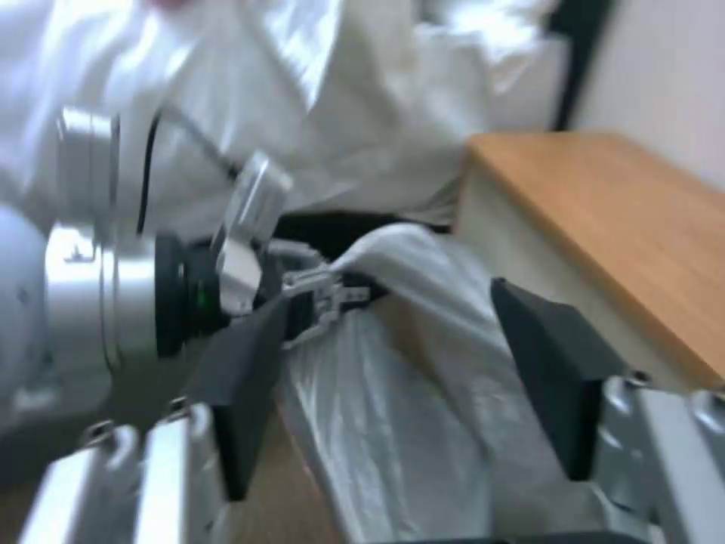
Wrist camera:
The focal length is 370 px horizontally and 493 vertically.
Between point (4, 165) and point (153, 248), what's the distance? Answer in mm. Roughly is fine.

221 mm

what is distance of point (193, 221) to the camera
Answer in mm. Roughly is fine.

445 mm

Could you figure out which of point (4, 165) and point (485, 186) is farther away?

point (485, 186)

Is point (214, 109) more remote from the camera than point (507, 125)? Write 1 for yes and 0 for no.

0

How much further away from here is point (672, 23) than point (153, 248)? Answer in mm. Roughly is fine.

319 mm

